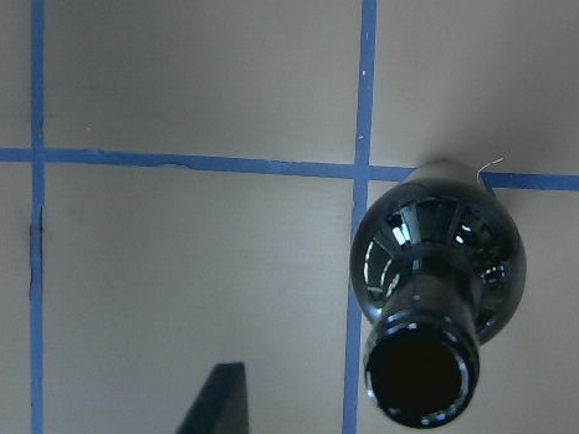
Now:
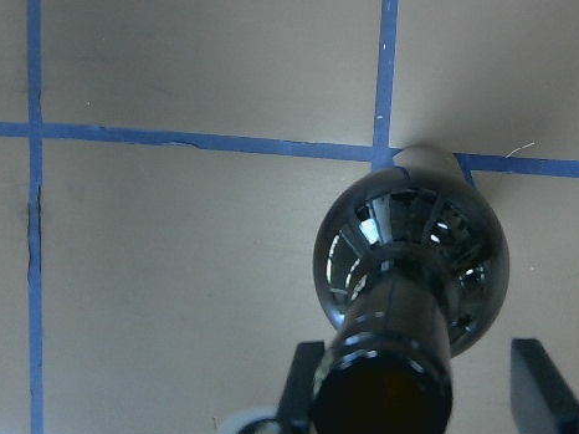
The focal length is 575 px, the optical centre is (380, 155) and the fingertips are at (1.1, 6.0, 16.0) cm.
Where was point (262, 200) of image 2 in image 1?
[252, 217]
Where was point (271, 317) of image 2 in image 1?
[261, 327]
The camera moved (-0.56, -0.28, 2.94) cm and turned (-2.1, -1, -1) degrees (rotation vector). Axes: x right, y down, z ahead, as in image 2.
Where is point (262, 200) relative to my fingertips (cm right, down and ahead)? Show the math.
Same point in image 1: (252, 217)
Lens distortion: small
Corrected for the turn = (252, 217) rotated by (2.1, 1, 1) degrees = (262, 193)
Disparity in y = 193 - 200 = -7 px, too small to triangulate
Depth ~ 37.6 cm
Right of the camera = (x - centre x) * depth / focal length = (262 - 380) * 37.6 / 575 = -7.7 cm
Down from the camera = (y - centre y) * depth / focal length = (200 - 155) * 37.6 / 575 = 2.9 cm
Offset = (right, down, depth) - fingertips = (-7.7, 2.9, 37.6) - (1.1, 6.0, 16.0) = (-8.8, -3.1, 21.6) cm
Is that point where the fingertips would close? no
